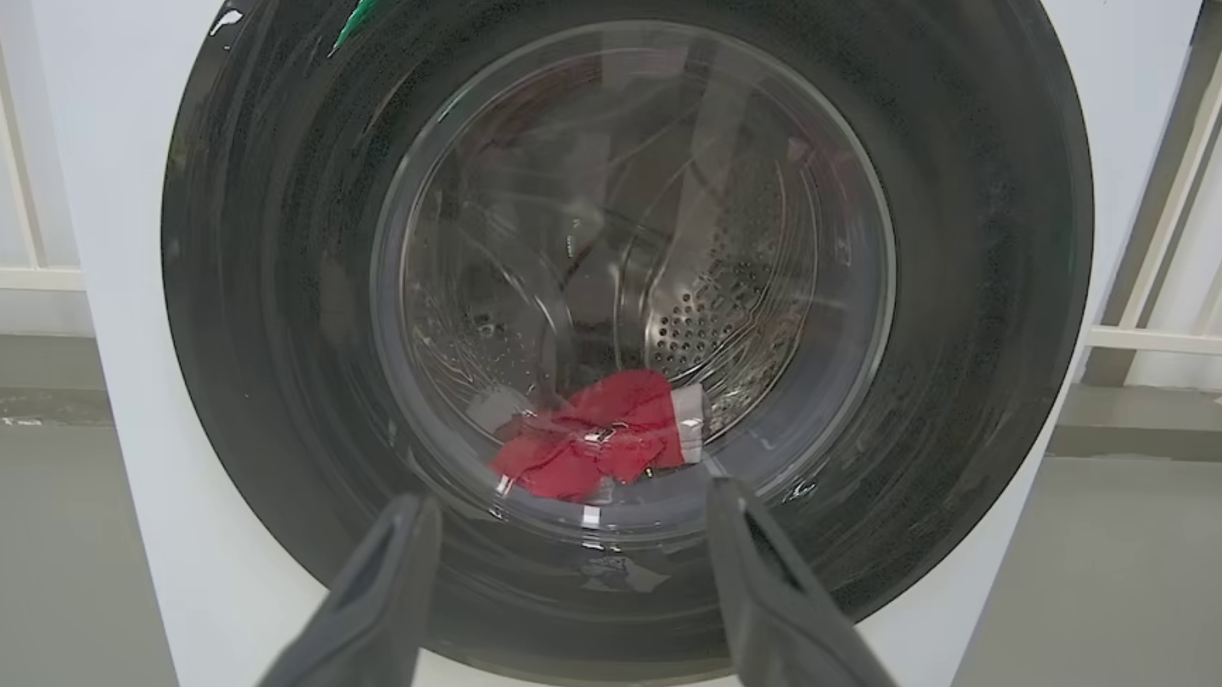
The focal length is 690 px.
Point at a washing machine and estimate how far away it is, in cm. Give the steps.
Position in the image: (576, 174)
Edges: (102, 355), (1074, 355)
Size in pixels = 1074 - 102 = 972 px
Physical size ~ 49.2 cm
Distance = focal length * physical size / size in pixels = 690 * 49.2 / 972 = 34.9 cm
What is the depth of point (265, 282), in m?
0.318
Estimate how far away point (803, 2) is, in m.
0.291
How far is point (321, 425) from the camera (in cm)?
35.2
